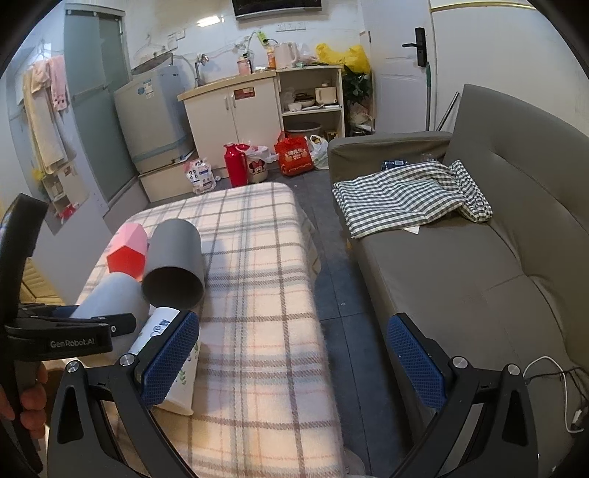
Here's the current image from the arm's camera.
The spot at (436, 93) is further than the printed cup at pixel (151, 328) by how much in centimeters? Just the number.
66.8
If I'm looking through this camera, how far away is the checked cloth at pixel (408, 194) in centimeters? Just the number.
64.3
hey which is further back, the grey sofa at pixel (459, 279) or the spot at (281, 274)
grey sofa at pixel (459, 279)
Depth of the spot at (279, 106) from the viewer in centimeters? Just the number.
144.3
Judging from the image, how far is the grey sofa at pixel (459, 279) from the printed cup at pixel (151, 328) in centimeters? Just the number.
59.3
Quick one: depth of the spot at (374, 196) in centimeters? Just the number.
69.6
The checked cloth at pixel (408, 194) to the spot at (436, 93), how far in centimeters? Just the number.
77.3
